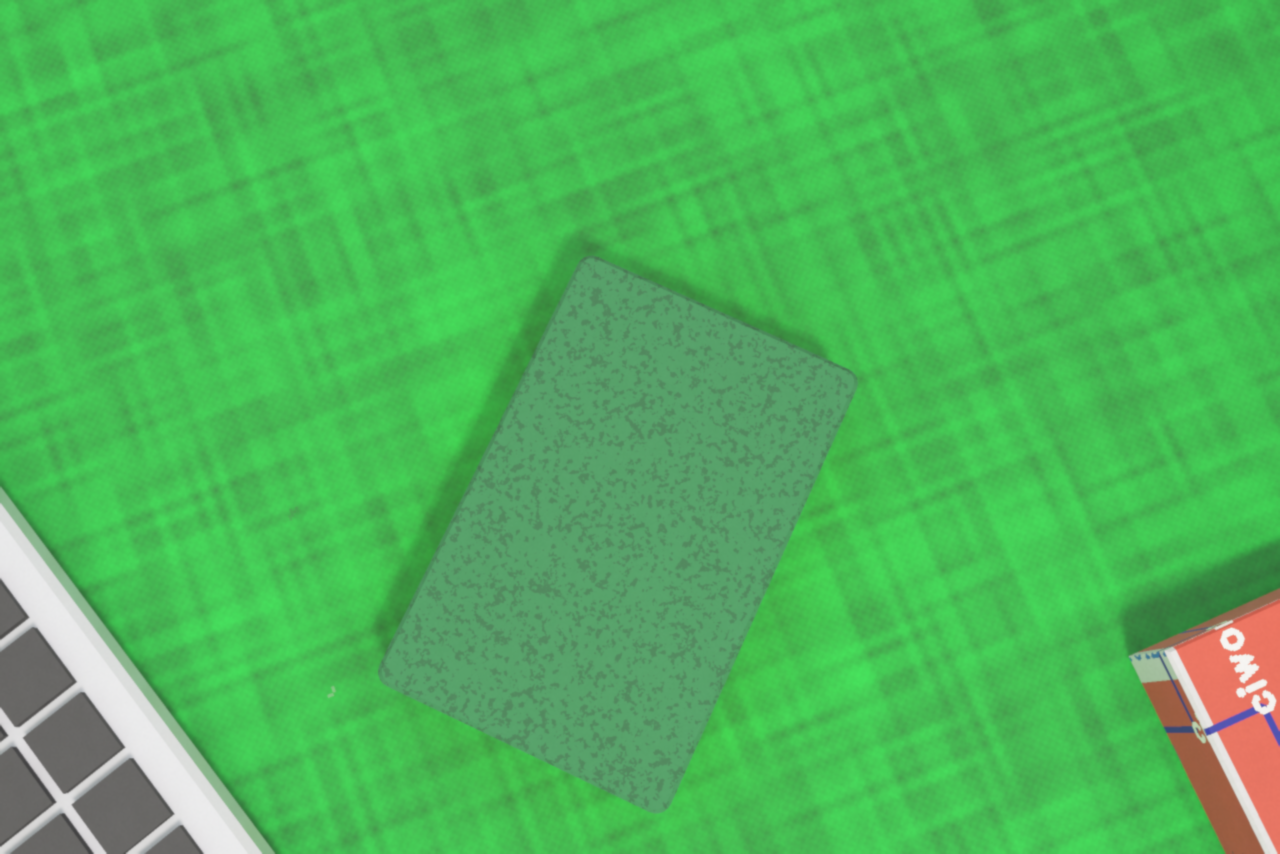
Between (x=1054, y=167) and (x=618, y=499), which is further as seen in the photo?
(x=1054, y=167)

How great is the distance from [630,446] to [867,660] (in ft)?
0.257

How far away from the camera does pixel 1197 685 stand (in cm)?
33.2

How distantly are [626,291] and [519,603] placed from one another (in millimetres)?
76

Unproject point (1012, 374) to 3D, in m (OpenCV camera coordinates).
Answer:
(0.093, -0.013, 0.373)

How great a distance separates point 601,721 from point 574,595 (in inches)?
1.11

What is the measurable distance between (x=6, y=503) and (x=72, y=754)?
0.209 feet

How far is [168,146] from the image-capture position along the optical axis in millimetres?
385

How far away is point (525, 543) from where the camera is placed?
337mm

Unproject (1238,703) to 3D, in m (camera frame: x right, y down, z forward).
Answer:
(0.132, 0.061, 0.331)

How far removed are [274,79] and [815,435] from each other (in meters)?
0.170

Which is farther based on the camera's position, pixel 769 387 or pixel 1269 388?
pixel 1269 388

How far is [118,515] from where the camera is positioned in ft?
1.199

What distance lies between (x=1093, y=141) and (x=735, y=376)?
12.0cm

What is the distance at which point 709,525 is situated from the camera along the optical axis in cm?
33.8

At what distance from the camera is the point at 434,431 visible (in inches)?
14.56

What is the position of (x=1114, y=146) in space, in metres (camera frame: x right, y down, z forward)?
(0.122, -0.072, 0.385)

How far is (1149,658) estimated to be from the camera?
34.5 centimetres

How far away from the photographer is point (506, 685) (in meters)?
0.331

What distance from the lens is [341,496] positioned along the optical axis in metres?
0.366
